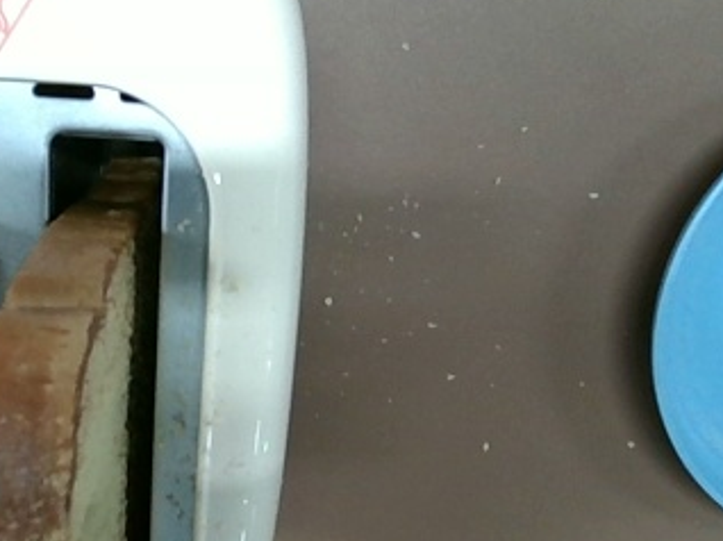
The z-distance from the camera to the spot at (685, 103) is 14.5 inches.
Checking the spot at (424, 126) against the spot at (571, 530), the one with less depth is the spot at (424, 126).
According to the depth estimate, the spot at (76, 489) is 5.5 inches from the camera.
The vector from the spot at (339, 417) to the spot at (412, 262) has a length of 2.9 inches.
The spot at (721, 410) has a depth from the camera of 15.5 inches.
